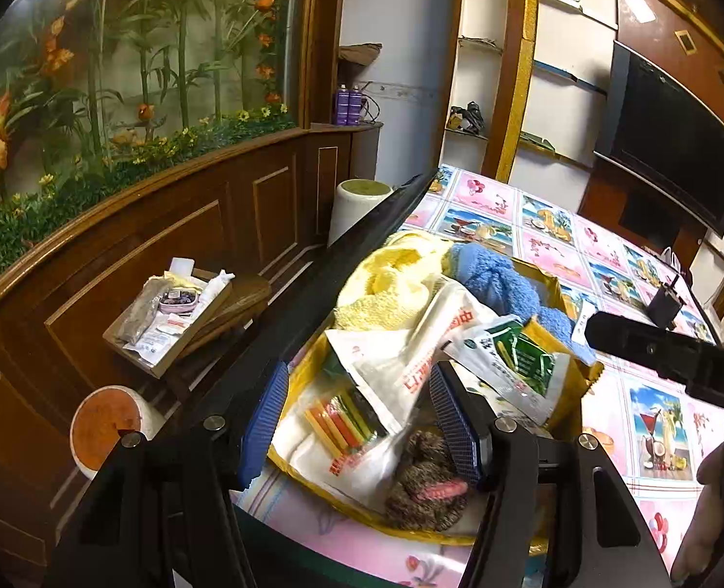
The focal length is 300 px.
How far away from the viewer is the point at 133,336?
48.4 centimetres

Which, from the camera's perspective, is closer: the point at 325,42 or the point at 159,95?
the point at 159,95

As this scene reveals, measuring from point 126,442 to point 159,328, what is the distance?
1.935ft

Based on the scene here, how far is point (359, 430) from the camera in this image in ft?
0.534

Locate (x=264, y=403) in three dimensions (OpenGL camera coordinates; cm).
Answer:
(-3.1, -3.5, -8.7)

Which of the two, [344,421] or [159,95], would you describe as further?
[159,95]

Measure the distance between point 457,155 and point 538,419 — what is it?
1619 millimetres

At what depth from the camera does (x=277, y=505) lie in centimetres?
13.9

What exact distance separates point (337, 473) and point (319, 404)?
0.047 meters

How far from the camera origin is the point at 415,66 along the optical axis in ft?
4.279

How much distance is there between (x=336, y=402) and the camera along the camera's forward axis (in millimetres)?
177

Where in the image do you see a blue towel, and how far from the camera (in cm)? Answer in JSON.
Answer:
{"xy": [498, 278], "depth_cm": 22.7}

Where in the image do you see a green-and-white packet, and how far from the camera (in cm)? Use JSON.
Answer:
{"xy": [517, 361], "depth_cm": 16.8}

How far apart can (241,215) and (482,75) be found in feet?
4.545

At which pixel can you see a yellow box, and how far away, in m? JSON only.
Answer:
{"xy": [575, 394], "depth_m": 0.158}

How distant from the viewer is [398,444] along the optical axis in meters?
0.163

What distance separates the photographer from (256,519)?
0.129 metres

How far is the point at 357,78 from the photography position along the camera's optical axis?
145.4cm

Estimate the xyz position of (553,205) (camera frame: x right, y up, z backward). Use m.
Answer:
(0.436, 0.202, -0.560)

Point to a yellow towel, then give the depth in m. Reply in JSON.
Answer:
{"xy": [391, 283], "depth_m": 0.216}

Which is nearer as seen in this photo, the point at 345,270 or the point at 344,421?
the point at 344,421
